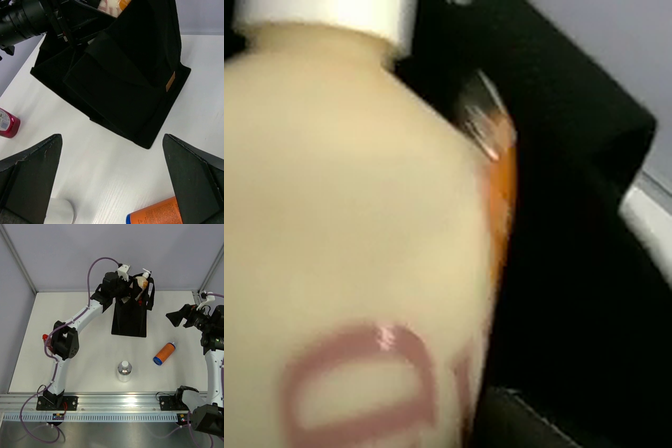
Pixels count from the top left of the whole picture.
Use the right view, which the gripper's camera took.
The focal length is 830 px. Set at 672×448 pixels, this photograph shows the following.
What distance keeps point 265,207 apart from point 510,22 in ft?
0.229

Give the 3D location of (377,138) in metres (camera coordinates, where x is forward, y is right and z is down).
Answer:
(0.125, -0.011, -0.013)

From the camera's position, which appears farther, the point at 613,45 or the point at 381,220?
the point at 613,45

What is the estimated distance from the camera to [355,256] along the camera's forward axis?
0.390ft

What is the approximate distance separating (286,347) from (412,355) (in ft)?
0.063

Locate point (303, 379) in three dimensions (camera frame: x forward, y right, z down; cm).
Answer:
(11.4, -2.0, 2.2)

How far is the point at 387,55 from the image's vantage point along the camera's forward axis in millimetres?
142

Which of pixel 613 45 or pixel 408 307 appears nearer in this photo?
pixel 408 307

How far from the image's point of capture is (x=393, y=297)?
12.1 centimetres

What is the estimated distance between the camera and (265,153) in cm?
11.8

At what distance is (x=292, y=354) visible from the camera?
0.373 ft

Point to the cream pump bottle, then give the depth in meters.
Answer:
[271, 279], 0.114 meters

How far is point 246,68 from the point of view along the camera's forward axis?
12.9 centimetres

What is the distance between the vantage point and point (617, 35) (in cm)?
66.2

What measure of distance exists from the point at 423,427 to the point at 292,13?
0.223 feet

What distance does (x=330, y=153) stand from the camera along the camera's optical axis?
0.394 feet
